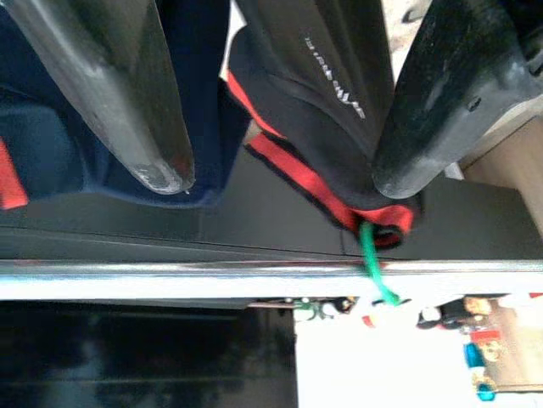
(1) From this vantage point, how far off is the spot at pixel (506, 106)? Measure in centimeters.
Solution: 6.7 cm
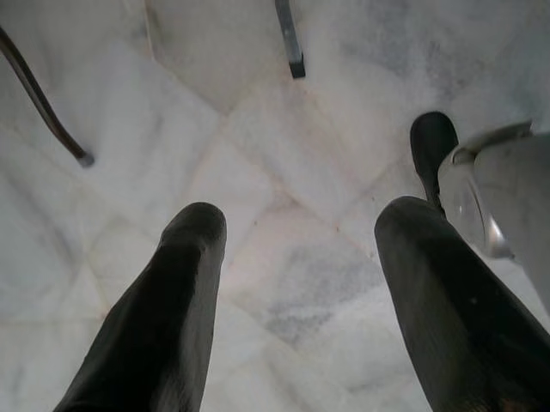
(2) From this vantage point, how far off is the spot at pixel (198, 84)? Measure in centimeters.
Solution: 58.7 cm
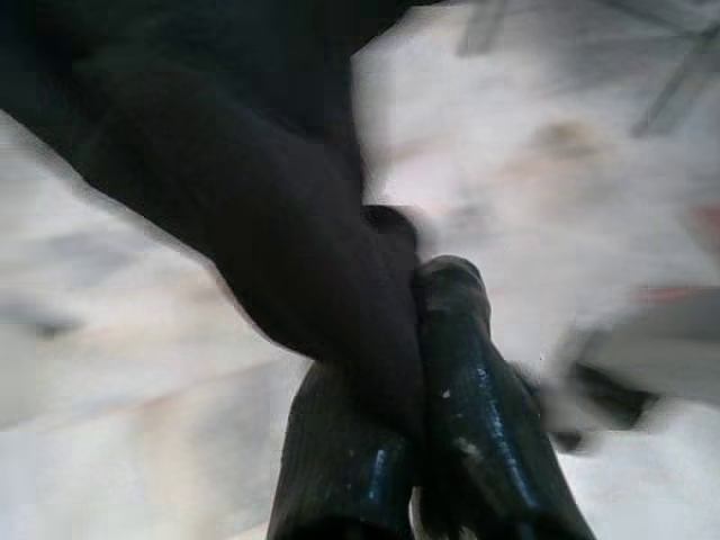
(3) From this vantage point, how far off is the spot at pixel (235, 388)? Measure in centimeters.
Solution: 78.6 cm
